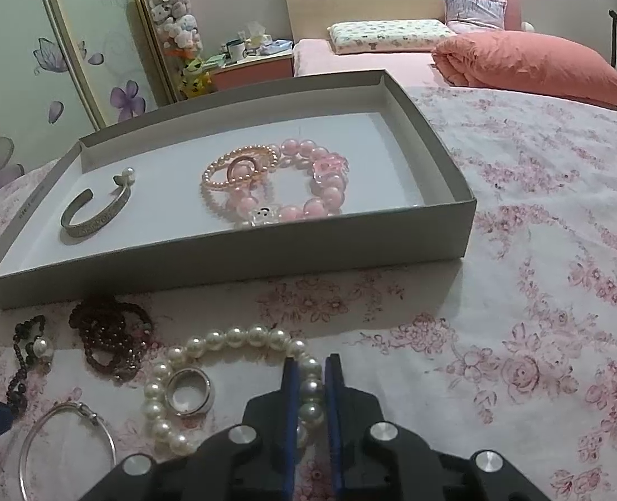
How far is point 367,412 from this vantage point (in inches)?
3.31

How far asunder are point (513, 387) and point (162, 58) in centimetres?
233.2

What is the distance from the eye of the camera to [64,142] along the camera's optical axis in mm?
1108

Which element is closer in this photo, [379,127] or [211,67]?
[379,127]

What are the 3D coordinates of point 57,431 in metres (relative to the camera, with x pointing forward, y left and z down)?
(0.116, 0.125, 0.084)

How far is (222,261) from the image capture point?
15.2 centimetres

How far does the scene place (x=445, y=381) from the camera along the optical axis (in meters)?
0.12

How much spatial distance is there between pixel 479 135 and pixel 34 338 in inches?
13.56

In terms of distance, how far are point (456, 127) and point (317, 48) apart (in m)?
1.70

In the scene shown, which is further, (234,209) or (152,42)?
(152,42)

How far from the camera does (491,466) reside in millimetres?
59

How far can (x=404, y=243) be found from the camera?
0.477ft

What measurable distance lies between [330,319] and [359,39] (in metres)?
1.72

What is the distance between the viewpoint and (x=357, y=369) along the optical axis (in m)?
0.13

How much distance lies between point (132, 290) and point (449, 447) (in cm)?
16.7

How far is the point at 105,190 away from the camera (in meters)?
0.27

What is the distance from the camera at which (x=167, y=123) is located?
0.995ft

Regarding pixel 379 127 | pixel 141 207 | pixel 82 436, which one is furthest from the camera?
pixel 379 127

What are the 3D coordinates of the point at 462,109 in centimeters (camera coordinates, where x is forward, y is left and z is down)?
(28.1, -14.3, -13.6)

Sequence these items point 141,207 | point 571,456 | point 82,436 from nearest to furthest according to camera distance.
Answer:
point 571,456, point 82,436, point 141,207

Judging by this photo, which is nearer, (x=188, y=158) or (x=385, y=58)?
(x=188, y=158)

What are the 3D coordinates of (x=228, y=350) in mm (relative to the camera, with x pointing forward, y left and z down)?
(140, 34, 42)

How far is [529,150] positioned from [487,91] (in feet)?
0.46
